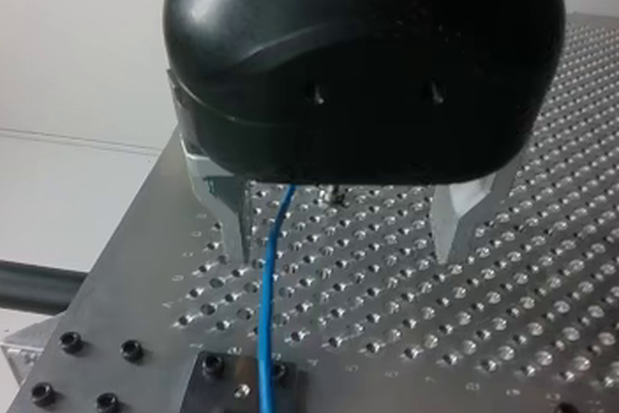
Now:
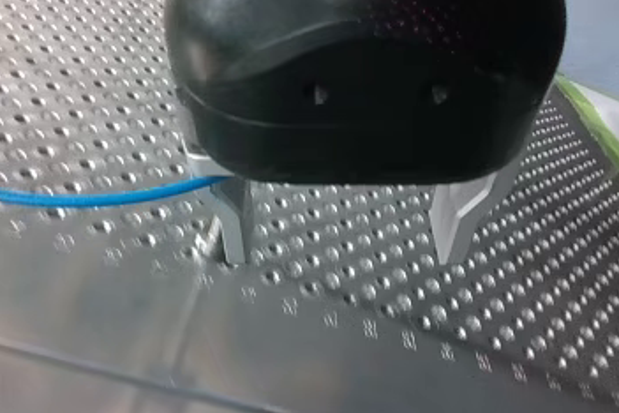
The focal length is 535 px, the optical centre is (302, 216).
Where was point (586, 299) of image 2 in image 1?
out of view
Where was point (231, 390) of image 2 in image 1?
out of view
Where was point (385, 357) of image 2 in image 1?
out of view
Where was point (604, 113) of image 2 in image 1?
out of view
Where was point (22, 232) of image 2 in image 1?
out of view
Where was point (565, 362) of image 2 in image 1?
out of view
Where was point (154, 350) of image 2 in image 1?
out of view
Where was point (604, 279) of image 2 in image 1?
out of view
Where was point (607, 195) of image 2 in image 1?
out of view
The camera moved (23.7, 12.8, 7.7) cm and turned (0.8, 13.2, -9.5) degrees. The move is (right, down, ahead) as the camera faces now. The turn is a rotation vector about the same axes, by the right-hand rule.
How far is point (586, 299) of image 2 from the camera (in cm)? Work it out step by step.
In image 1: out of view, so can't triangulate
Depth ≈ 34.1 cm
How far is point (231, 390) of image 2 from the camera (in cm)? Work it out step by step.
In image 1: out of view, so can't triangulate
Depth ≈ 20.1 cm
